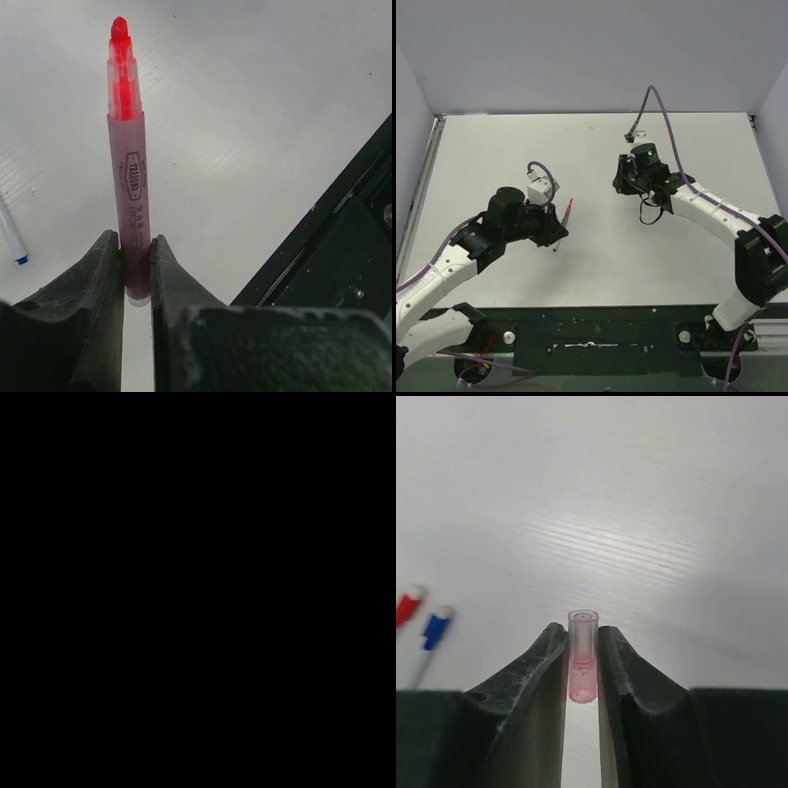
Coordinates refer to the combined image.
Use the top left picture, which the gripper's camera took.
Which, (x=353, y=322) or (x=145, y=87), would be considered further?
(x=145, y=87)

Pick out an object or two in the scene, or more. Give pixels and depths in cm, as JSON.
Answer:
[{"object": "white table", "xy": [255, 98], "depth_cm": 38.1}, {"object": "pinkish-red pen", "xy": [129, 163], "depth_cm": 10.5}]

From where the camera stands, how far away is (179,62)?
0.340 meters

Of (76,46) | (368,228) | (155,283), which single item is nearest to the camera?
(155,283)

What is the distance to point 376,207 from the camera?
0.447m

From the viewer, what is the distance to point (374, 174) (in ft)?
1.503

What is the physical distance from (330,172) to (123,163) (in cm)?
36.5

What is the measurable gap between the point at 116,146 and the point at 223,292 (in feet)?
0.870

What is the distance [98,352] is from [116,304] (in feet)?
0.101

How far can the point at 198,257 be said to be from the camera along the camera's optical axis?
331mm

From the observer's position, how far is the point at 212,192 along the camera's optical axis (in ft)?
1.129

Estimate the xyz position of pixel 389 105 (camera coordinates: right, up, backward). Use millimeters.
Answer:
(247, 116, -490)

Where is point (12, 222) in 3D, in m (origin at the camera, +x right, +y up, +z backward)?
(-0.138, -0.020, -0.251)

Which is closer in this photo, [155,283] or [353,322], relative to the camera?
[353,322]

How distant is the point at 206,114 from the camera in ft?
1.143

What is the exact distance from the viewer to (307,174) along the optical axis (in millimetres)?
408

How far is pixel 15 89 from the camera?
0.862 feet

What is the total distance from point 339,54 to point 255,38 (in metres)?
0.124
